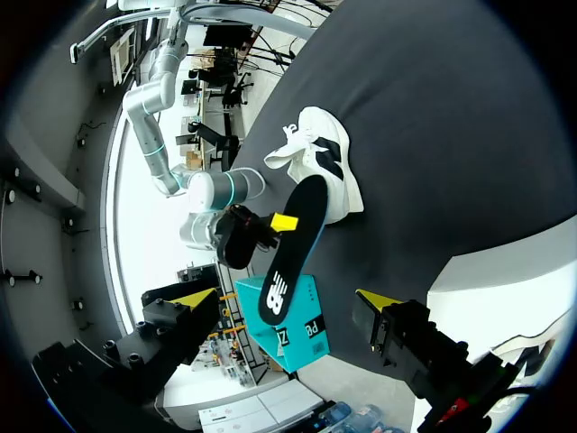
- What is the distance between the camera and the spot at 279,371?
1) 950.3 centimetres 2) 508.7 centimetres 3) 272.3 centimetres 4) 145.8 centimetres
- 3)
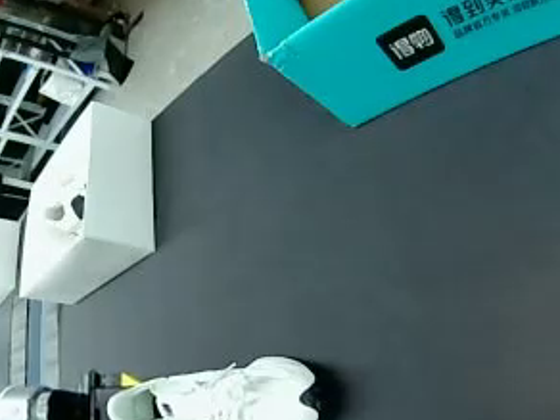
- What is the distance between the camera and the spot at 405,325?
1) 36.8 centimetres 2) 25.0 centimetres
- 1)
